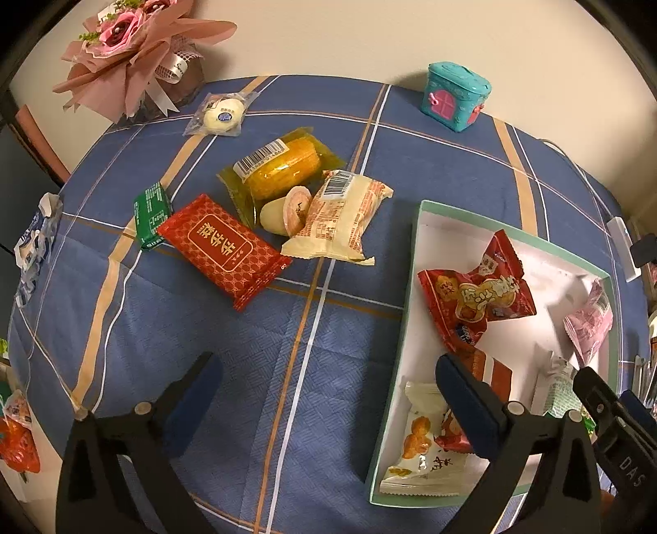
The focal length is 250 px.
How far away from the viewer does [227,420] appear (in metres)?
0.160

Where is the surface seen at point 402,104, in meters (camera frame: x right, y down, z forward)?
(0.112, -0.266, 0.298)

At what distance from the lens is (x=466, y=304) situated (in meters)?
0.156

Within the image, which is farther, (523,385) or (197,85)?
(197,85)

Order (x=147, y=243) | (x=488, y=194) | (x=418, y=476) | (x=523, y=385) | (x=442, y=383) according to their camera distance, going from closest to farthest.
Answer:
(x=442, y=383) → (x=418, y=476) → (x=523, y=385) → (x=147, y=243) → (x=488, y=194)

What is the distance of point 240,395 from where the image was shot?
0.551 feet

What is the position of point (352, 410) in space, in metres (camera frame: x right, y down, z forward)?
(0.018, 0.092, 0.164)

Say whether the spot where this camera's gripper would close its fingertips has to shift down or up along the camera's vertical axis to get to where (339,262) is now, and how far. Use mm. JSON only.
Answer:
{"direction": "up", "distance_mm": 51}

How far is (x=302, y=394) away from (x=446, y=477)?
0.128 meters

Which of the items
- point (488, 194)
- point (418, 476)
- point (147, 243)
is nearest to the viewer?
point (418, 476)

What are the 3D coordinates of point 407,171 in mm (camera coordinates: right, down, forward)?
(84, -117, 240)

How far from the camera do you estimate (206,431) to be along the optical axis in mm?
156

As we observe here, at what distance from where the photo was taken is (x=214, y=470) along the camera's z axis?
143 mm

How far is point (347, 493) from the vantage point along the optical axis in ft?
0.450

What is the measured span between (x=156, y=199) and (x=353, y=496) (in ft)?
1.060

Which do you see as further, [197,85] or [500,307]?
[197,85]

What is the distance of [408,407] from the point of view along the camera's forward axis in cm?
16.1

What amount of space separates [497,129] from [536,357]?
35.8 cm

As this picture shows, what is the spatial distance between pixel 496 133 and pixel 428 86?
0.459ft

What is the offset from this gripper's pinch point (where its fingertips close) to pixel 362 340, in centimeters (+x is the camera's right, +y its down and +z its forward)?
(2.6, 0.9, 5.3)

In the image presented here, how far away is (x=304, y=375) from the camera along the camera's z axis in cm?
17.4

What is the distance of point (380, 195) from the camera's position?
21.0 cm

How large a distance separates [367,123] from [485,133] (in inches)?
7.67

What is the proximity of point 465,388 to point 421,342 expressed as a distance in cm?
10.2

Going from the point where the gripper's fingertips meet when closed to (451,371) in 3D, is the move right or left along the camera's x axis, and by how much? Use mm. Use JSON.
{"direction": "right", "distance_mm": 52}

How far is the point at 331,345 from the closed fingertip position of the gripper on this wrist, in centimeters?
5.4

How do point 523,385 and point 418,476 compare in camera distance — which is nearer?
point 418,476
